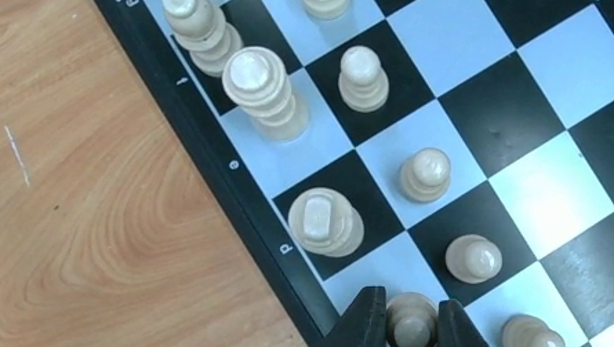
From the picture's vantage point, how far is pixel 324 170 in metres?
0.20

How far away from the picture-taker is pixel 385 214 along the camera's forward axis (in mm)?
192

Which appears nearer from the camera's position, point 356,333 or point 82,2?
point 356,333

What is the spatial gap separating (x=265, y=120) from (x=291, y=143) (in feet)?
0.06

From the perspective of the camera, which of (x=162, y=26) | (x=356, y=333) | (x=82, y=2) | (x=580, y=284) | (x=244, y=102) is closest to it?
(x=356, y=333)

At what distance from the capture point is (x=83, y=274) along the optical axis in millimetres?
219

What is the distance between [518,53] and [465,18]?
2.1 centimetres

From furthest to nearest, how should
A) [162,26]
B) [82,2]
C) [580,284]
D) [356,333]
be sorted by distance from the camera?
[82,2], [162,26], [580,284], [356,333]

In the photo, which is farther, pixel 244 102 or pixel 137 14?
pixel 137 14

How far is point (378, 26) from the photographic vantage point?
7.91 inches

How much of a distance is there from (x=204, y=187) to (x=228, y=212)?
0.074 feet

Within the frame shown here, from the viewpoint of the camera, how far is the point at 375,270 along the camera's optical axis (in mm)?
190

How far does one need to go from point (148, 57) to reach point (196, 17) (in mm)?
47

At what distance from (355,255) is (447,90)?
62mm

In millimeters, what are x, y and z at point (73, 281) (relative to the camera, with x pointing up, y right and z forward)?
(-38, -79, 219)

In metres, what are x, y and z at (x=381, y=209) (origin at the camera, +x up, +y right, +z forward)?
(-0.012, 0.024, 0.192)

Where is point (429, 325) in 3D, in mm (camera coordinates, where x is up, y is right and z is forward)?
(-36, 29, 135)

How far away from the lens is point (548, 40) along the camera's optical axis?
193mm

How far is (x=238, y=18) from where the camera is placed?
0.21 metres

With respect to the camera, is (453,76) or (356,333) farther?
(453,76)

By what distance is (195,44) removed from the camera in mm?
181

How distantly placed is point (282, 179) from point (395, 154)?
37 mm

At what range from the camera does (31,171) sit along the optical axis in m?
0.23
